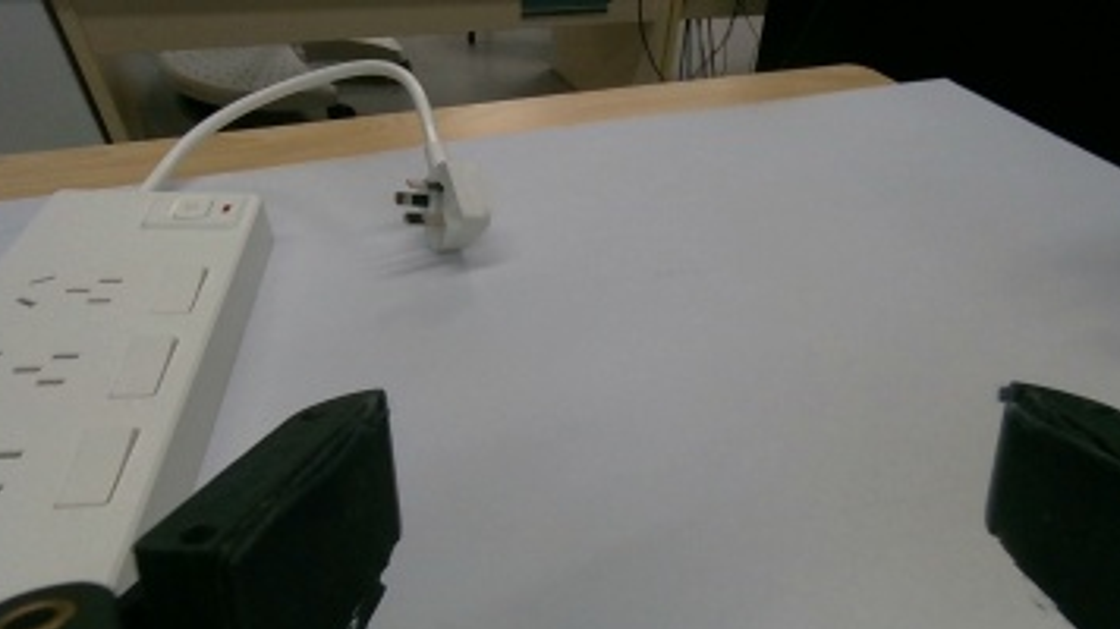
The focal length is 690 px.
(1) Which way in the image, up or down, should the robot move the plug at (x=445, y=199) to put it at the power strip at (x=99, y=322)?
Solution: down
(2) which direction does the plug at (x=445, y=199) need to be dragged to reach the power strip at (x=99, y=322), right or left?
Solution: left
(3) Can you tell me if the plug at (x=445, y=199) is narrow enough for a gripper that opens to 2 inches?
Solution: Yes
